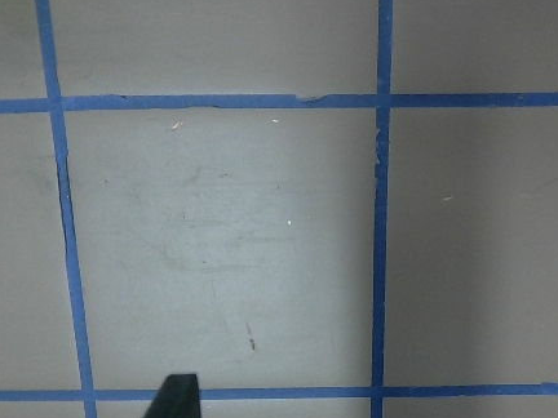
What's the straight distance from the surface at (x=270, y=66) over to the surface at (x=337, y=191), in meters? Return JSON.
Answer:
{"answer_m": 0.104}
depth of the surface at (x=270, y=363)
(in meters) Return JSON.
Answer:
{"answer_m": 0.494}
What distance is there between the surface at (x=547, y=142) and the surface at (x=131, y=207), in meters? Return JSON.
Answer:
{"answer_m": 0.318}
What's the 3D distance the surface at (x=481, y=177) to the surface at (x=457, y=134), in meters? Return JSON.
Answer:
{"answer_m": 0.037}
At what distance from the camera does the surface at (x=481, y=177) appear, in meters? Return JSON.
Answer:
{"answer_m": 0.448}
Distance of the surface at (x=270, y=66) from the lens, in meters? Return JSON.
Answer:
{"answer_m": 0.443}
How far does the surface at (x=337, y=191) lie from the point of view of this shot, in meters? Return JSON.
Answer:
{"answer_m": 0.459}
